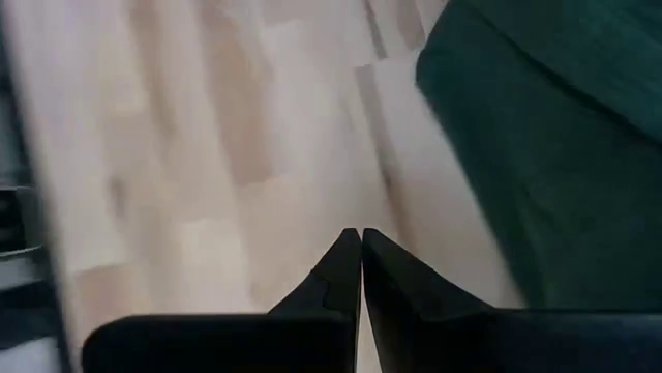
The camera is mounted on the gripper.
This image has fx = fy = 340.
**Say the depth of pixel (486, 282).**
The depth is 17.7 cm.

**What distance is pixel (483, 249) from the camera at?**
Roughly 17.7 cm.

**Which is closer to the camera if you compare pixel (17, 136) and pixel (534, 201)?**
It looks like pixel (534, 201) is nearer.

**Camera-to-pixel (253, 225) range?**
Its depth is about 20.3 cm.

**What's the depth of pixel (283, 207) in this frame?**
That's 20.0 cm.

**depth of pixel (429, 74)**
Its depth is about 18.0 cm.

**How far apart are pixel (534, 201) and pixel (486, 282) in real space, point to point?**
4.8 cm

